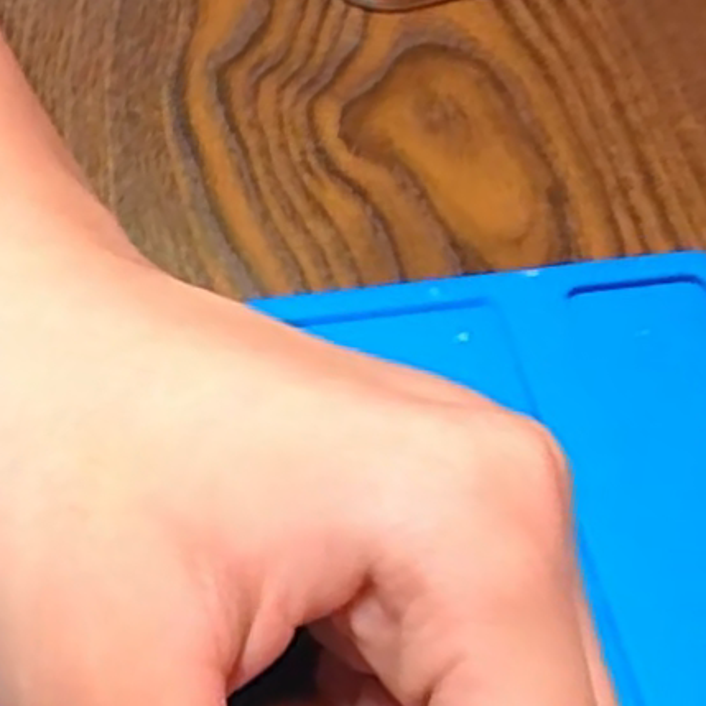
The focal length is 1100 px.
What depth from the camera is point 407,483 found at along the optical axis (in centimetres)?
10.9

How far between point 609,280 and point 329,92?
0.07 metres

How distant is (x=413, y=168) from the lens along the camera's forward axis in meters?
0.22

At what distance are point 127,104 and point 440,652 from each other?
0.503 ft

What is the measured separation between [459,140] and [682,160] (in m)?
0.04

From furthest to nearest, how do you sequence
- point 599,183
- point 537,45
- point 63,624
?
point 537,45 → point 599,183 → point 63,624

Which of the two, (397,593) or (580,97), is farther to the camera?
(580,97)

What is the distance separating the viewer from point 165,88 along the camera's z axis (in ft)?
0.75

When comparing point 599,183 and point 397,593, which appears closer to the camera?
point 397,593

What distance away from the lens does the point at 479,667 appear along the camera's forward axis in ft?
0.35

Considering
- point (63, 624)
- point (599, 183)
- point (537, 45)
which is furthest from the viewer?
point (537, 45)

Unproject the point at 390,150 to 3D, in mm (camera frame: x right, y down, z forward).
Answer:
(7, -41, 223)

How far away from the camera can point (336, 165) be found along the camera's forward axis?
0.719 feet

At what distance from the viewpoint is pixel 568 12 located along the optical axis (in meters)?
0.25

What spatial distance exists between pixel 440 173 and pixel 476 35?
4.4 cm

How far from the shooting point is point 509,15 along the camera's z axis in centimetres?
24.9

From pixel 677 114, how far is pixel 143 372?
15.1 cm

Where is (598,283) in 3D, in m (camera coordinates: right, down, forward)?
(0.042, -0.012, 0.203)

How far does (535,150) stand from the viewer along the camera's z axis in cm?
22.6

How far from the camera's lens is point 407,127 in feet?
0.74

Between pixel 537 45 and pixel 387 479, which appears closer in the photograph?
pixel 387 479

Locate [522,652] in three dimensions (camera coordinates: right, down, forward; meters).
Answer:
(0.015, 0.028, 0.107)
